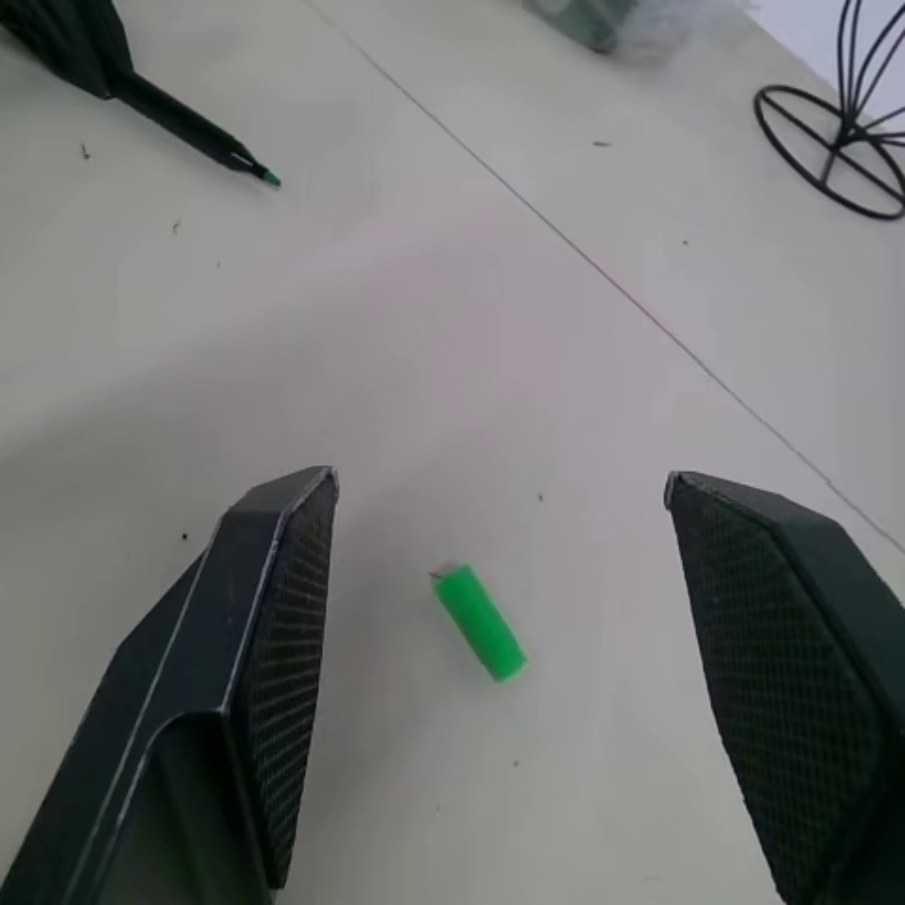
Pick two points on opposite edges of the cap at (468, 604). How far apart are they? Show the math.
True size: about 3.7 cm
Endpoints: (443, 566), (515, 673)
Size in pixels = sqrt((515 - 443)^2 + (673 - 566)^2) = 129 px
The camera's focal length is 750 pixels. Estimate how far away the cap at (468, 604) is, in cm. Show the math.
Distance = focal length * true size / size in pixels = 750 * 3.7 / 129 = 21.5 cm
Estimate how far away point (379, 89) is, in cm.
34.9
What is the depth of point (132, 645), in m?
0.065
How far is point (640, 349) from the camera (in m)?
0.324
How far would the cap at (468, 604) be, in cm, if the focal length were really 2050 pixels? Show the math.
Distance = focal length * true size / size in pixels = 2050 * 3.7 / 129 = 58.8 cm
